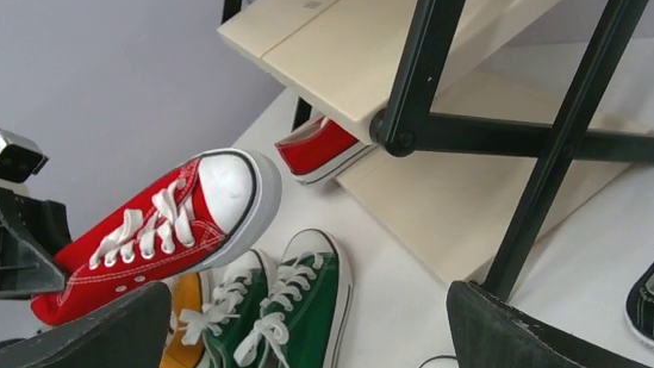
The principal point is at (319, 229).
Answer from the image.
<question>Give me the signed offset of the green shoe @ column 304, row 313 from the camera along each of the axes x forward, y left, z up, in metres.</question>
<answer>(0.476, 0.015, -0.086)</answer>
